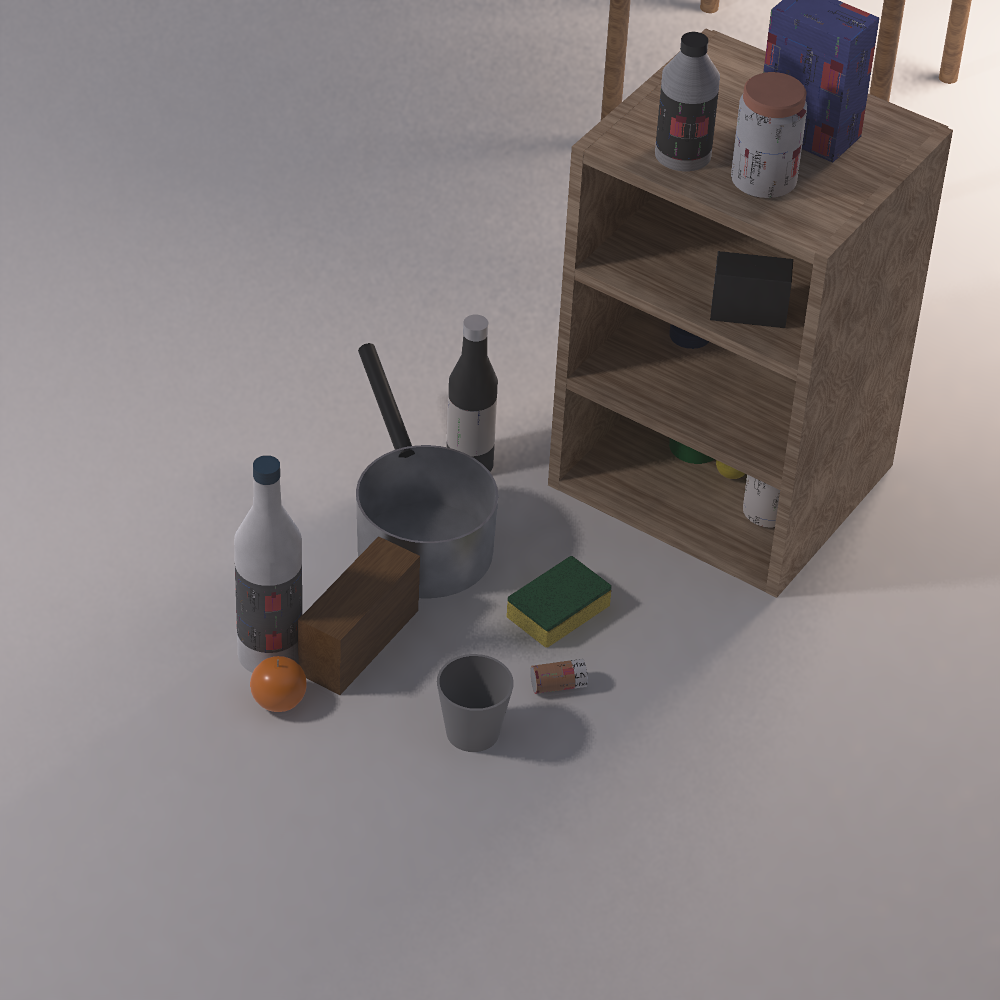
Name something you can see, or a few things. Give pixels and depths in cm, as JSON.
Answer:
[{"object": "pot", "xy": [426, 501], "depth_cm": 363.9}]

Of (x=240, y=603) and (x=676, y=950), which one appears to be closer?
(x=676, y=950)

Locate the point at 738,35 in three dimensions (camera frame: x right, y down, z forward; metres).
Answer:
(0.356, -0.693, 4.401)

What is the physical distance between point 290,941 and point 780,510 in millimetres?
782

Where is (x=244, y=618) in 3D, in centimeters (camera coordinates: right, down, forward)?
(-29.2, 13.5, 337.2)

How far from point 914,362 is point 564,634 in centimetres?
69.8

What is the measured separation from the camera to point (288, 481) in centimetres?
366.3

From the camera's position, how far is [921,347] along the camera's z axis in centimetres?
389.8

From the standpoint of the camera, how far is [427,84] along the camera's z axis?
4.28m

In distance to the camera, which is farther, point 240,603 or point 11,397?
point 11,397

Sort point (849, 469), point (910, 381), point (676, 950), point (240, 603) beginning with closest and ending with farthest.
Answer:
1. point (676, 950)
2. point (240, 603)
3. point (849, 469)
4. point (910, 381)

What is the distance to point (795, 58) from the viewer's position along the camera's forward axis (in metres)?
3.26

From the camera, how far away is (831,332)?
330.4cm

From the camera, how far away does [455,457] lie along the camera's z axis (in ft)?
11.75

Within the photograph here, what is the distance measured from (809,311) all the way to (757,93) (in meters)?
0.25

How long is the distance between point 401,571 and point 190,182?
0.90 m

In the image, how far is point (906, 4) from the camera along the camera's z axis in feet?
14.69

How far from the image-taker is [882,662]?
348.0cm
